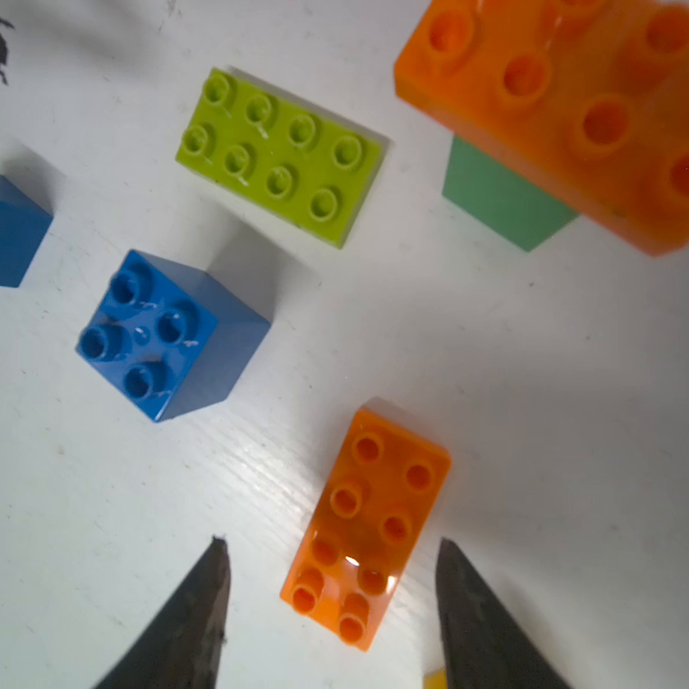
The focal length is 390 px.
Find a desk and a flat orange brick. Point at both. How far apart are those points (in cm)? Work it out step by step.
Desk: at (608, 478), depth ≈ 11.4 cm
Flat orange brick: at (366, 528), depth ≈ 11.7 cm
Difference across the image ≈ 7.3 cm
Depth difference = 11.7 − 11.4 = 0.3 cm
Distance = √(difference across the image² + depth difference²) = √(7.3² + 0.3²) = 7.3 cm
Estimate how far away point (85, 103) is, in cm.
14.4
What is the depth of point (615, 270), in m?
0.112
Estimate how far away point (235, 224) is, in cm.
13.4
